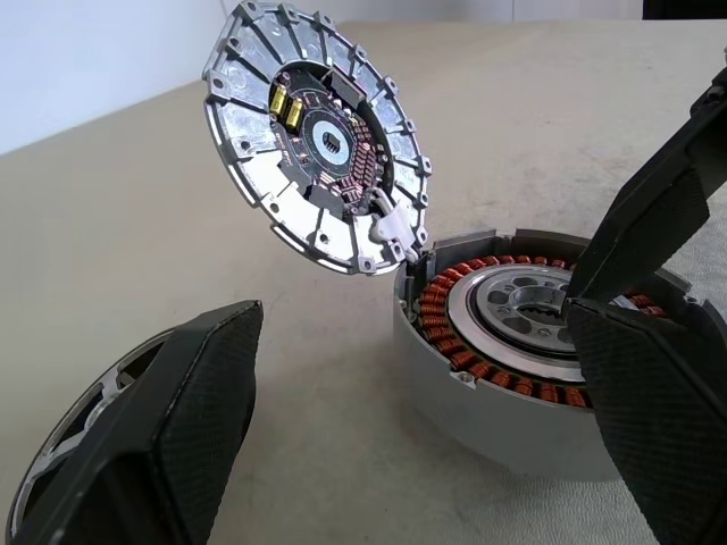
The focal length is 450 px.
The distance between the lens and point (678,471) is 6.6 centimeters.
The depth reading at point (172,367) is 6.7 centimeters.
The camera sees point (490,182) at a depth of 26.7 centimeters.
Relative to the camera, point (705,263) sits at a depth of 18.4 centimeters.
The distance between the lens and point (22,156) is 47.6 centimeters.
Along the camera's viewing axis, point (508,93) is 39.5 centimeters out.
